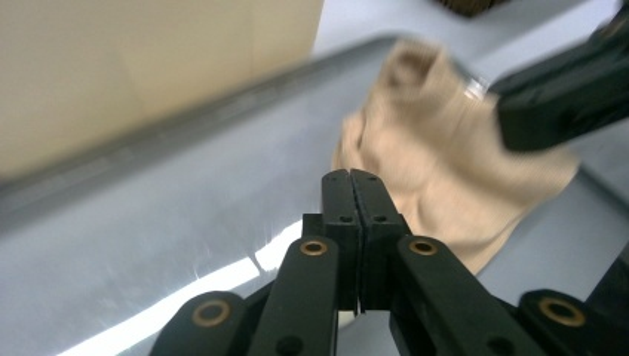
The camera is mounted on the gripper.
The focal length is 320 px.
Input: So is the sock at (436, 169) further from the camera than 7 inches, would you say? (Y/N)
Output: N.
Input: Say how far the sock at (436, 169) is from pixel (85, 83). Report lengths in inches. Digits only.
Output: 5.5
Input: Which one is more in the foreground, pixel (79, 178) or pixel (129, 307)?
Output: pixel (129, 307)
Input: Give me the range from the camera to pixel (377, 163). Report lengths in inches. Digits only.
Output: 5.1
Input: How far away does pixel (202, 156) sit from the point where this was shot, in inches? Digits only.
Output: 5.8
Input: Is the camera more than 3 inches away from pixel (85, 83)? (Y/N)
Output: Y.
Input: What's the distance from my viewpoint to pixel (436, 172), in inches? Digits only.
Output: 5.4
